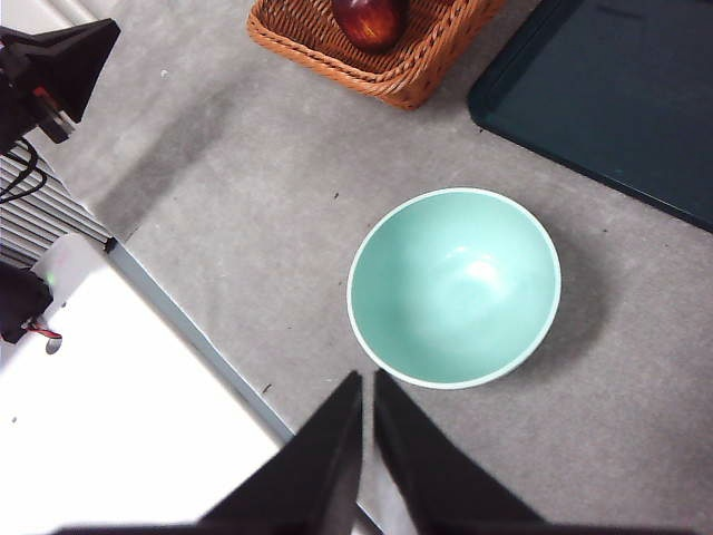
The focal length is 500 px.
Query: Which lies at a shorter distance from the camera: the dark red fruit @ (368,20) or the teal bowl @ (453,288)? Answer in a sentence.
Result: Of the dark red fruit @ (368,20) and the teal bowl @ (453,288), the camera is closer to the teal bowl.
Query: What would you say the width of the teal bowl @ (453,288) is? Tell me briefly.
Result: Measured across, the teal bowl @ (453,288) comes to 4.8 inches.
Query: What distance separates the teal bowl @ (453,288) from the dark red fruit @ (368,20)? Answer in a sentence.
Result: A straight line from the teal bowl @ (453,288) to the dark red fruit @ (368,20) would be 8.8 inches long.
